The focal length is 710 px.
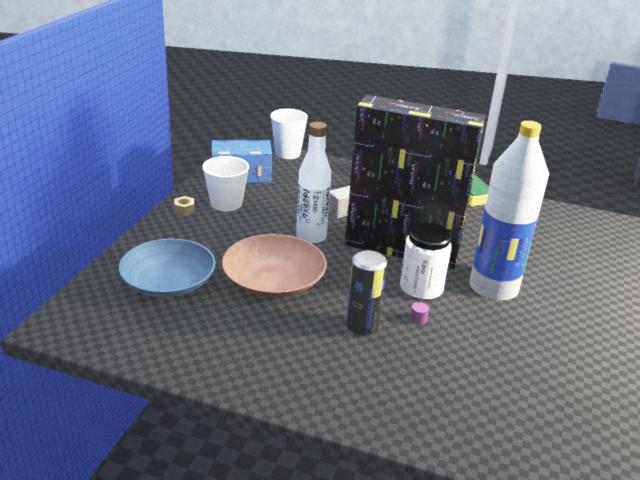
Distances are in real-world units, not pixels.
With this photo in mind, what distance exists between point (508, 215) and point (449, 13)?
379.8 cm

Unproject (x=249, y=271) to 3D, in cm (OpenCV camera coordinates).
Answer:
(-12.6, 5.6, 126.7)

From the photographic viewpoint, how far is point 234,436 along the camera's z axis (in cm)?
198.4

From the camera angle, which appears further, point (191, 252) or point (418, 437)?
point (191, 252)

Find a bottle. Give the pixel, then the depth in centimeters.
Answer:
(510, 216), 115.7 centimeters

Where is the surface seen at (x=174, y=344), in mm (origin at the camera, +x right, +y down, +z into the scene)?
(-225, 161, 1097)

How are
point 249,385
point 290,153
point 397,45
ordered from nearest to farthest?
point 249,385 < point 290,153 < point 397,45

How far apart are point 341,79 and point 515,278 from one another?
11.418 feet

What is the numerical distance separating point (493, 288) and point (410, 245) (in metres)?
0.171

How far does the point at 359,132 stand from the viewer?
4.063 ft

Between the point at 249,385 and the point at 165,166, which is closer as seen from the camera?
the point at 249,385

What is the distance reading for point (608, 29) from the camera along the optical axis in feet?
15.107

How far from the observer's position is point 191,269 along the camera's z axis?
125.9 centimetres

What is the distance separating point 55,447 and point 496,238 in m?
1.130

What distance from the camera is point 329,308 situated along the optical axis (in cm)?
119.7

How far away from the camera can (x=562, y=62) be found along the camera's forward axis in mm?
4740

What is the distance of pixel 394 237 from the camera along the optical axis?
4.337 ft

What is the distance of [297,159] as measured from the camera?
167.5 cm

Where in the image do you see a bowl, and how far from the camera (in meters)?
(274,265), 1.288 meters
